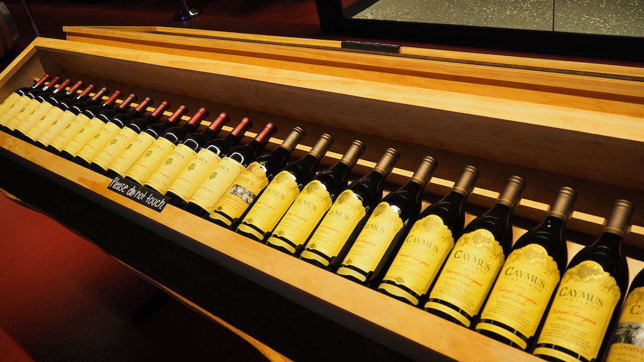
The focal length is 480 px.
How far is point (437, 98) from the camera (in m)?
0.897
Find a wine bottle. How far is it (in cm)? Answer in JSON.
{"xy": [529, 279], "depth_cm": 76.6}
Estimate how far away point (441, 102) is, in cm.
88.7
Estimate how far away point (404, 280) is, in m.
0.815
